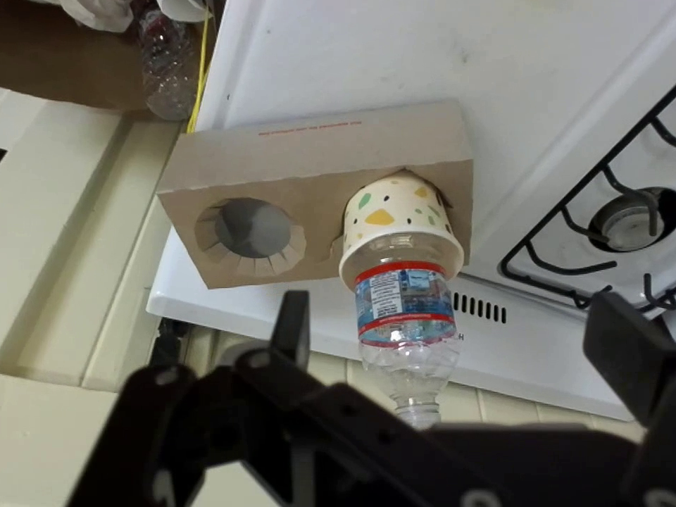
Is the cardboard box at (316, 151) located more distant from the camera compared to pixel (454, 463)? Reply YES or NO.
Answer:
YES
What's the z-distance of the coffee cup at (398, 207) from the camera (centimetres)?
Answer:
33.0 cm or so.
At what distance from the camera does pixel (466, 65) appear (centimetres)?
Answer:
Depth: 36.4 cm.
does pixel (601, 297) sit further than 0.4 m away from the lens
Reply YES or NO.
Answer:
NO
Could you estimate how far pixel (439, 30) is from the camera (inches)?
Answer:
13.6 in or so.
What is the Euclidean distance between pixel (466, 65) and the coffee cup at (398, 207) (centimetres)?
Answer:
About 12.1 cm.
